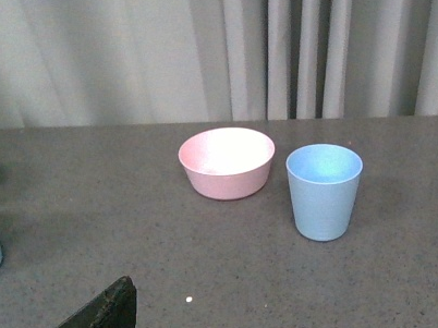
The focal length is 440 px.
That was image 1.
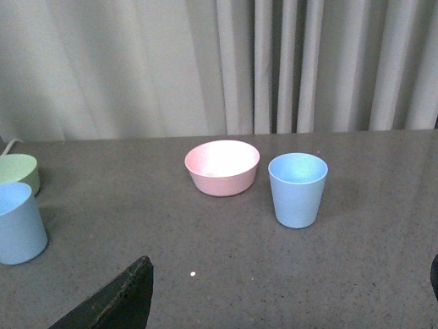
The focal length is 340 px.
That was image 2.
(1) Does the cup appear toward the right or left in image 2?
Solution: right
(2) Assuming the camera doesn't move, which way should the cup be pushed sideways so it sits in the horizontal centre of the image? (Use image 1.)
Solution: left
